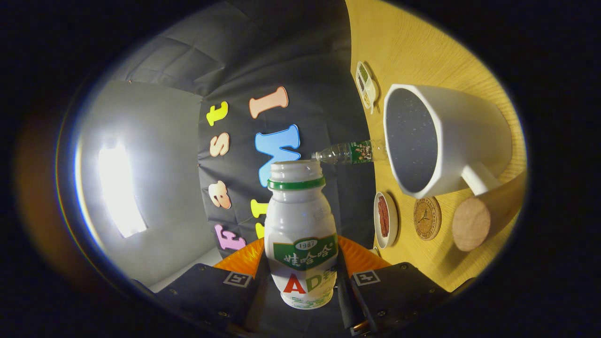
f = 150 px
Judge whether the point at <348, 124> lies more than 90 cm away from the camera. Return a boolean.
False
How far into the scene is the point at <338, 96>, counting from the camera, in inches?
28.7 in
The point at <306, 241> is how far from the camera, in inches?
3.4 in
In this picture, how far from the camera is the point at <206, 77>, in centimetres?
66.5 cm
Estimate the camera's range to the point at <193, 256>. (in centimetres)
116.4 cm
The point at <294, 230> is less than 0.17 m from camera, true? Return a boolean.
True
